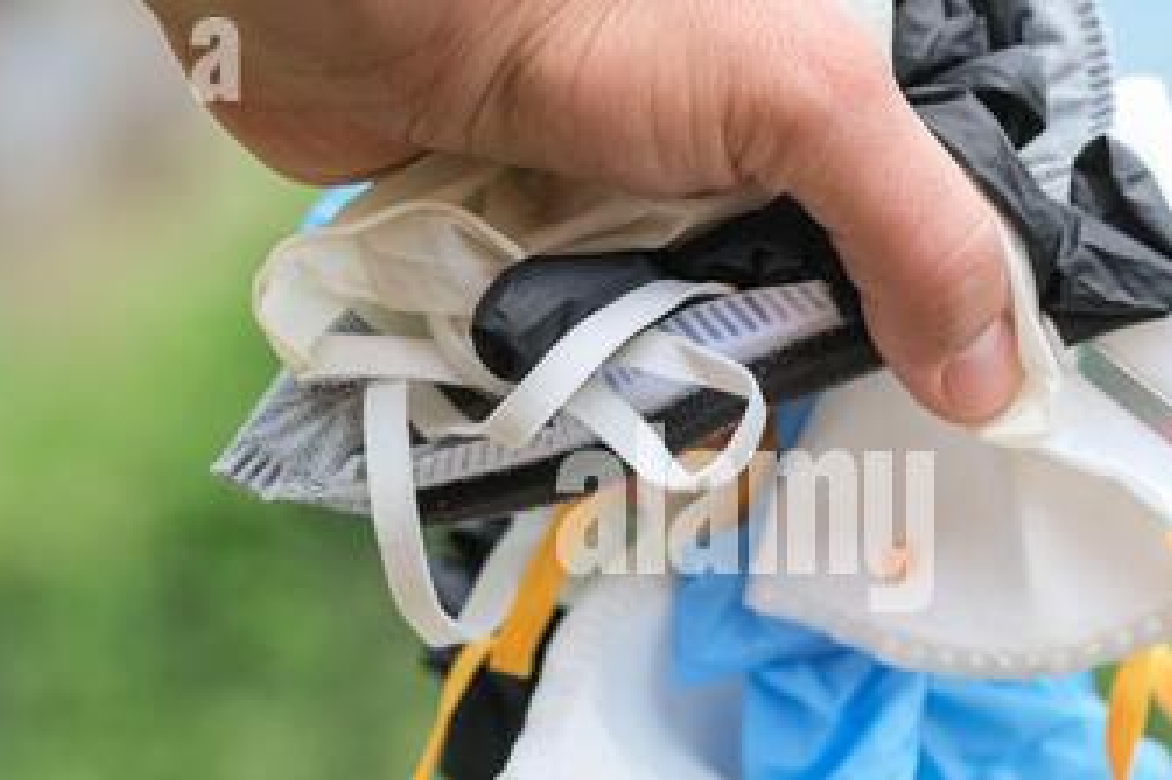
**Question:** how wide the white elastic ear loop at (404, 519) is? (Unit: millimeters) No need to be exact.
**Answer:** Around 6 millimeters, I'd say.

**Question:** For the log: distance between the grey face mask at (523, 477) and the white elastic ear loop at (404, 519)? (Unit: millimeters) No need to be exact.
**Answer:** Estimated: 24 millimeters.

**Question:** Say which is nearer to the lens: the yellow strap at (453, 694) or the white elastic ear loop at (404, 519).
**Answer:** The white elastic ear loop, by the look of it.

